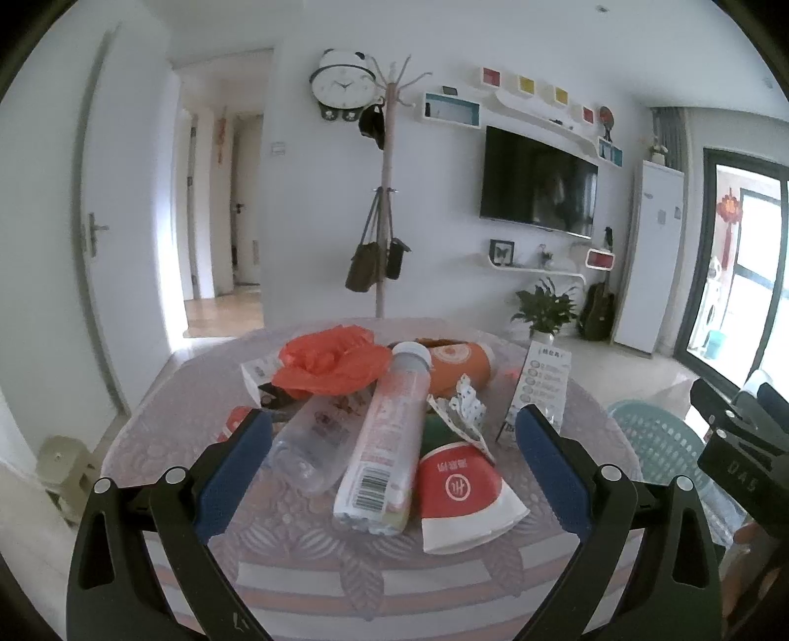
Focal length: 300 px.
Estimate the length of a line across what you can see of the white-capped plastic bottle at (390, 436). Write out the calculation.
Real size ≈ 4.5 cm
Edges: (361, 427), (420, 447)
Apparent size = sqrt((420 - 361)^2 + (447 - 427)^2) = 62 px
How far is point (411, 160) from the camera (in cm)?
158.9
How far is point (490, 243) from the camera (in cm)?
190.4
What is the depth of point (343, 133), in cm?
146.3
